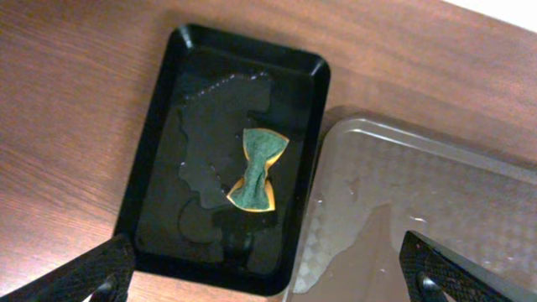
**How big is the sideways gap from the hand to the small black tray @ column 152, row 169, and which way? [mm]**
Left 139 millimetres

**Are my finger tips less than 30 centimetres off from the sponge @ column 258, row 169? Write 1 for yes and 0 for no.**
1

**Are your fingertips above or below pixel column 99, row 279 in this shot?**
Above

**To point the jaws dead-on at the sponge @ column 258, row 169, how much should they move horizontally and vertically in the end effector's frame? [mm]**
Left 13 millimetres / down 79 millimetres

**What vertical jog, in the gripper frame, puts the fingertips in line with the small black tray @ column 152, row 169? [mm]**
Down 88 millimetres

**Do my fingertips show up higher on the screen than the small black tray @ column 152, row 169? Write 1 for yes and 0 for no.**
0

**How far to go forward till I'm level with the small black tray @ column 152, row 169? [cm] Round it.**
21 centimetres

